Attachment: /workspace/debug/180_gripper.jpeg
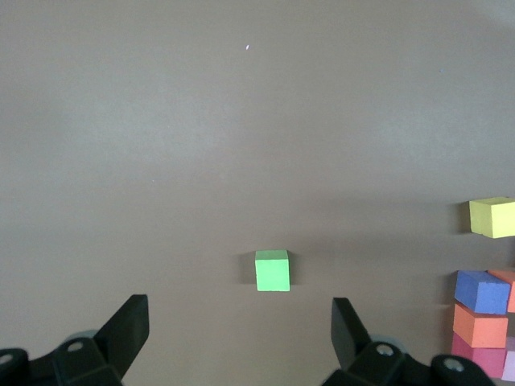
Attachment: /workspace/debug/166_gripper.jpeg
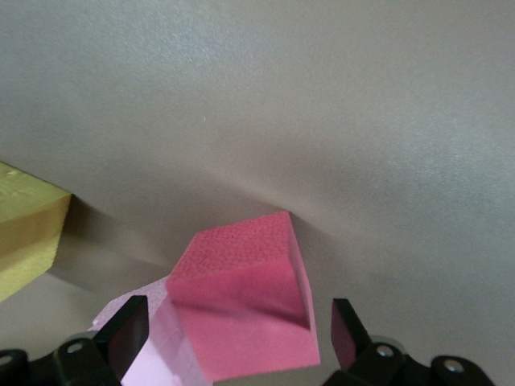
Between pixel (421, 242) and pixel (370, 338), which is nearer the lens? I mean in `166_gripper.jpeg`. It's pixel (370, 338).
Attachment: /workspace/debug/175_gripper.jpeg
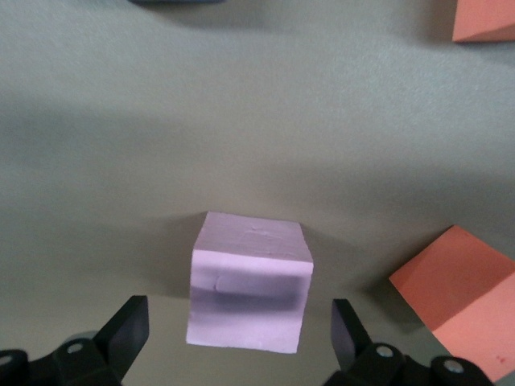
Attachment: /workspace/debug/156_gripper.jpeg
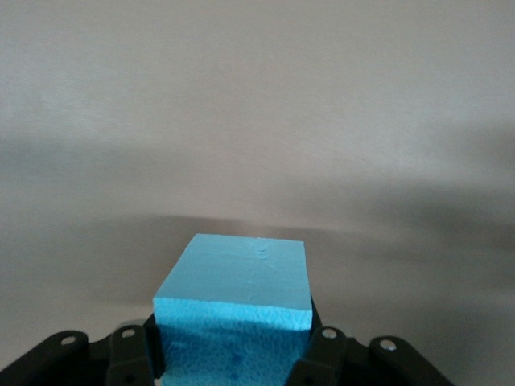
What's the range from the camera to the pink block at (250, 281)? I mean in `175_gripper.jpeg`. Estimated at 159 mm.
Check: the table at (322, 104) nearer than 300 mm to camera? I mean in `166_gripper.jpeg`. yes
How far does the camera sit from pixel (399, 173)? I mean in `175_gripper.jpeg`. 207 mm from the camera.
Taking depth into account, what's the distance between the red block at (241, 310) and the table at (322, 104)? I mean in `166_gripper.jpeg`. Close to 115 mm.
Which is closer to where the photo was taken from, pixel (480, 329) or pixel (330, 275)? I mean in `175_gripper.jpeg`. Pixel (480, 329), it seems.
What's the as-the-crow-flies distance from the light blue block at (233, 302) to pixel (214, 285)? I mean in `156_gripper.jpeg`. I get 14 mm.
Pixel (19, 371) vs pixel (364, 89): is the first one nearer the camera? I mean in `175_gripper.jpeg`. yes
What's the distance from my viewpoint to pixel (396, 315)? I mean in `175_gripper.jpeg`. That's 240 mm.
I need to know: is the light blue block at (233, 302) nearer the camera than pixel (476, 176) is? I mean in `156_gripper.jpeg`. yes
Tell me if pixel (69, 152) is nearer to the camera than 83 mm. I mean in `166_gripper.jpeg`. no
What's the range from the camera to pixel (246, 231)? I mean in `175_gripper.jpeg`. The depth is 186 mm.
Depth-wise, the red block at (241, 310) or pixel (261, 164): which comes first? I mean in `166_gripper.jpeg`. The red block at (241, 310), it seems.
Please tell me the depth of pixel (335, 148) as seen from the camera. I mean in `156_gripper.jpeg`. Its depth is about 242 mm.
